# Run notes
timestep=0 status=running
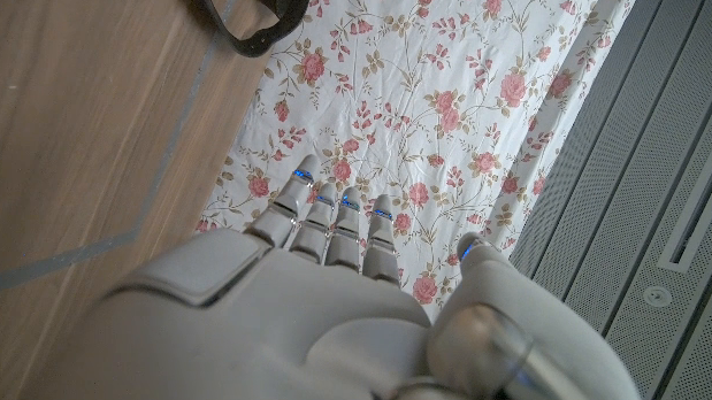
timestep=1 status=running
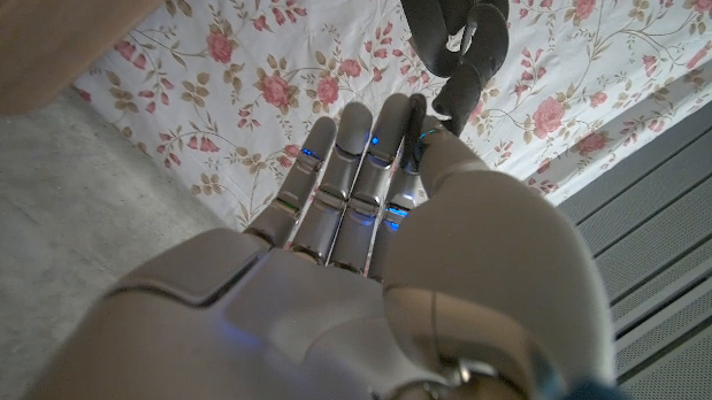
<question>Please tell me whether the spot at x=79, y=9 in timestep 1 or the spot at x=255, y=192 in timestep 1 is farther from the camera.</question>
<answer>spot at x=255, y=192 in timestep 1</answer>
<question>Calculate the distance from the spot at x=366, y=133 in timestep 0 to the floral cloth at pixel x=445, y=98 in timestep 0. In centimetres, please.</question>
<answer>24.3</answer>
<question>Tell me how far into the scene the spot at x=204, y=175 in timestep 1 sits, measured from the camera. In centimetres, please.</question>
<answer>56.8</answer>
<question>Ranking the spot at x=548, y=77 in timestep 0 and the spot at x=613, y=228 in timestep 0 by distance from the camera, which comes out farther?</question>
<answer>spot at x=613, y=228 in timestep 0</answer>
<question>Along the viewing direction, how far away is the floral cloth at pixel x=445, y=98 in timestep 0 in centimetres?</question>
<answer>71.8</answer>
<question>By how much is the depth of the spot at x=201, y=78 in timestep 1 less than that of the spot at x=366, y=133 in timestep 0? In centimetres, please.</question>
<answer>17.3</answer>
